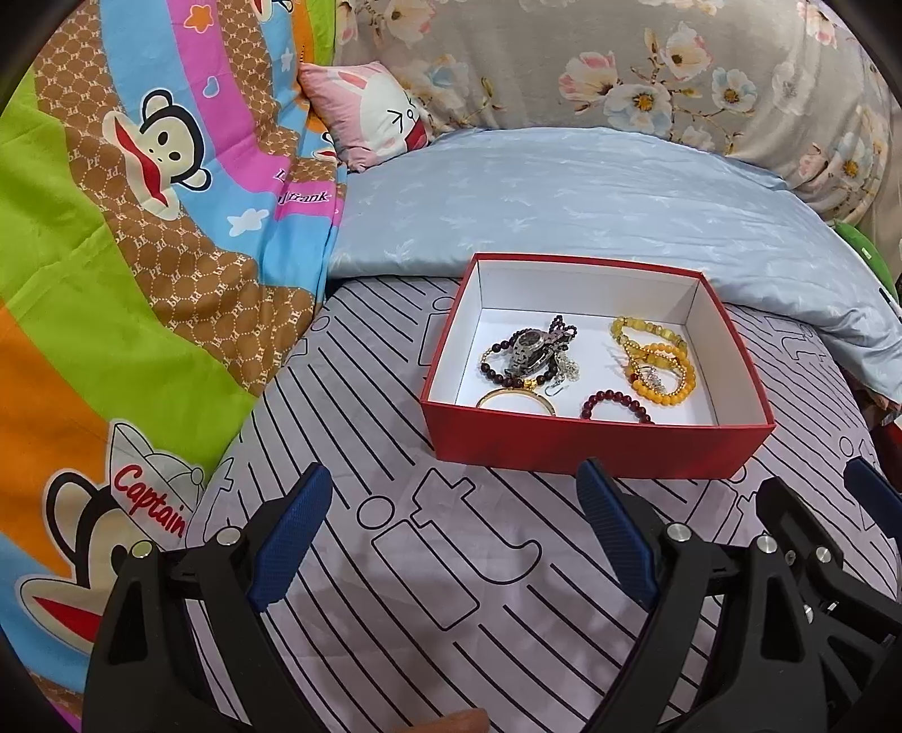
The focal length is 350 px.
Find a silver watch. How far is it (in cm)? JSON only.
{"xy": [530, 350], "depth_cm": 27.4}
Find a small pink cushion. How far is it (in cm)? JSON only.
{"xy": [367, 113], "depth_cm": 67.4}
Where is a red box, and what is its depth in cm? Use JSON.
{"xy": [598, 449], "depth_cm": 18.6}
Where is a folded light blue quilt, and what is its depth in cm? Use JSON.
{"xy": [564, 198], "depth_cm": 47.4}
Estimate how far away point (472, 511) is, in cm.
21.0
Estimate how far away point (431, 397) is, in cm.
20.7
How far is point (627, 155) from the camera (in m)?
0.683
